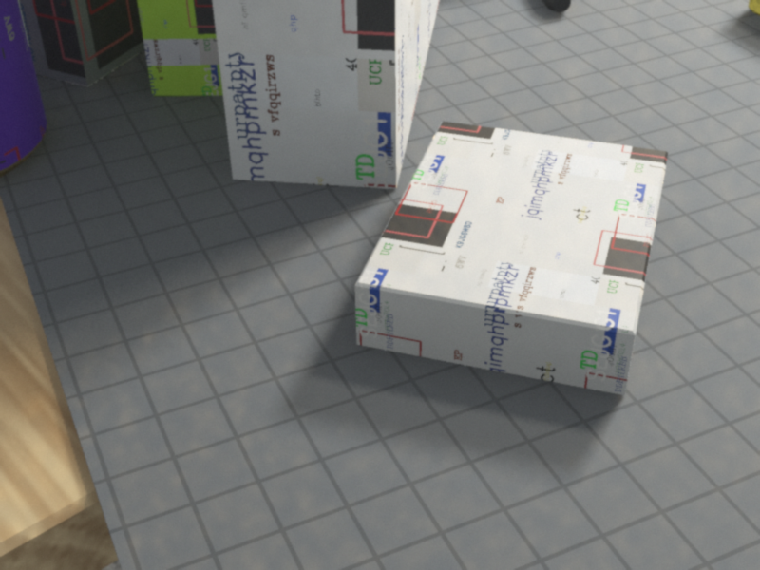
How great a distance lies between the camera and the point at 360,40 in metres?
0.331

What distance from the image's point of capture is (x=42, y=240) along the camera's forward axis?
342 millimetres

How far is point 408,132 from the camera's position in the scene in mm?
391

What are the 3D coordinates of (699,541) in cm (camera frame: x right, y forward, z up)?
(7.3, 24.4, -5.8)

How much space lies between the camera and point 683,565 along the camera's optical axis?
238 mm

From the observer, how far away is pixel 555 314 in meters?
0.274

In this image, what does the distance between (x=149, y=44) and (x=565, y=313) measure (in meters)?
0.212

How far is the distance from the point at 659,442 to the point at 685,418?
1.2cm

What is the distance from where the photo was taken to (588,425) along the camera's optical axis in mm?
273

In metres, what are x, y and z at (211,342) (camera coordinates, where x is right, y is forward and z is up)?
(-0.048, 0.301, -0.016)

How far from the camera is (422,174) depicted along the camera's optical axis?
32.9 centimetres

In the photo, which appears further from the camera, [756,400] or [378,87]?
[378,87]

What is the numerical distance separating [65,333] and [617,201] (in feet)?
0.541

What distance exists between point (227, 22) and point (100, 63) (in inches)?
4.51

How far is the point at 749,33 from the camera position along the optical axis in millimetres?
457

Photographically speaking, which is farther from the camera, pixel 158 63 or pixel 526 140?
pixel 158 63

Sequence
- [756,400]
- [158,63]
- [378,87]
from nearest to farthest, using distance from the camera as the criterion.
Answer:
[756,400] → [378,87] → [158,63]

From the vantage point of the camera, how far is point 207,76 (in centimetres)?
41.3

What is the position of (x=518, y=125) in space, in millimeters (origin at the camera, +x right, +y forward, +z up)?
(51, 397, 59)

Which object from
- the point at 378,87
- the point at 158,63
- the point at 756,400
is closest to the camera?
the point at 756,400

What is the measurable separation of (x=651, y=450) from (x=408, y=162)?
0.494 feet

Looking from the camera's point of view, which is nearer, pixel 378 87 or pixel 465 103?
pixel 378 87

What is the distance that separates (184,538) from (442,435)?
69 mm
